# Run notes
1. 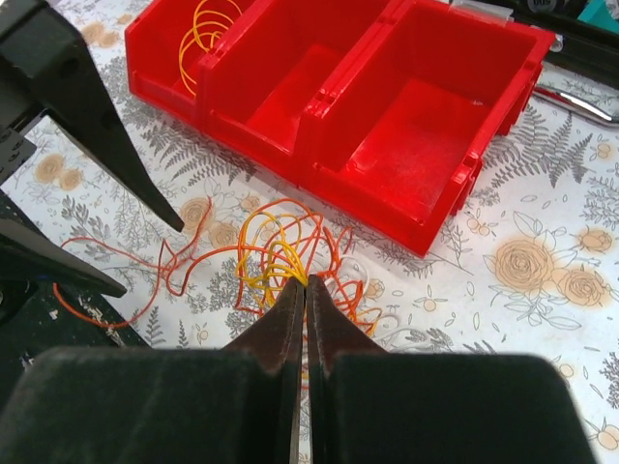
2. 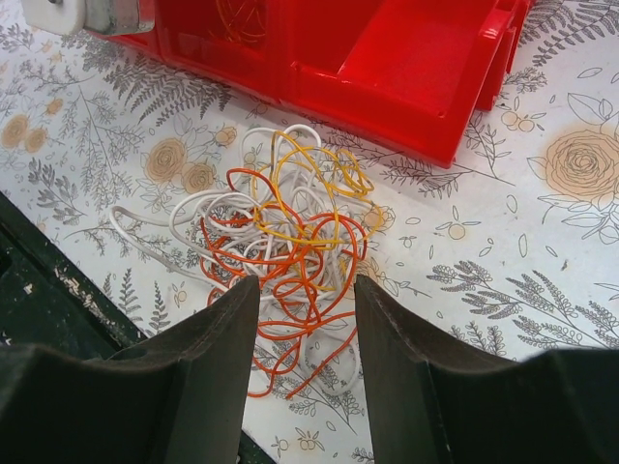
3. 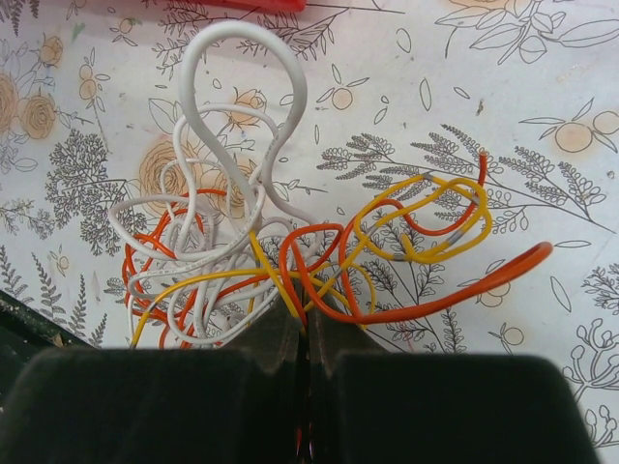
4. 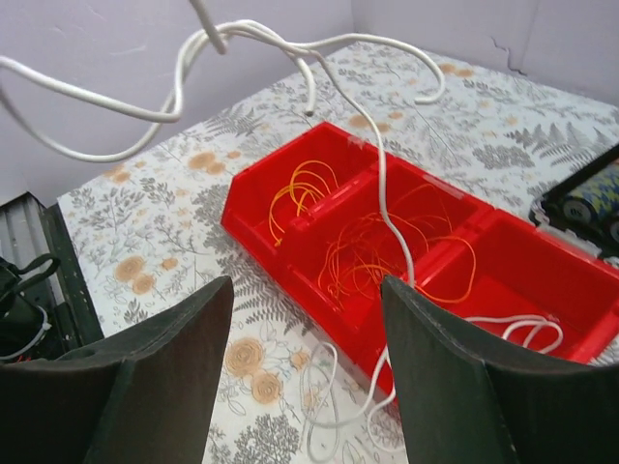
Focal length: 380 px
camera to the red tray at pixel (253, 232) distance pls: 16.7in
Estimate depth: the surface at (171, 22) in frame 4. 25.2in
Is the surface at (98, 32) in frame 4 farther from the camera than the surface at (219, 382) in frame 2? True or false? true
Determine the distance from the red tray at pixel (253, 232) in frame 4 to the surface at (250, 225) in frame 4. 0.6in
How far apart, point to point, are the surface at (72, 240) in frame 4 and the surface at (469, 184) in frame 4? 21.8in
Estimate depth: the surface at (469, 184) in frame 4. 18.5in
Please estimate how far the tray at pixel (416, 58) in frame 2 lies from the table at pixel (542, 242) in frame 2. 5.7in
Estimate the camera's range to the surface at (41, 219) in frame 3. 9.1in
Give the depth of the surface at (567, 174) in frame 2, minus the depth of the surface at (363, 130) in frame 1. -5.5in
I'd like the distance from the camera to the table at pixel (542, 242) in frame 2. 7.9in
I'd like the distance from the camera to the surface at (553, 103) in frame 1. 13.1in
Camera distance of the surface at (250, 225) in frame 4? 17.1in
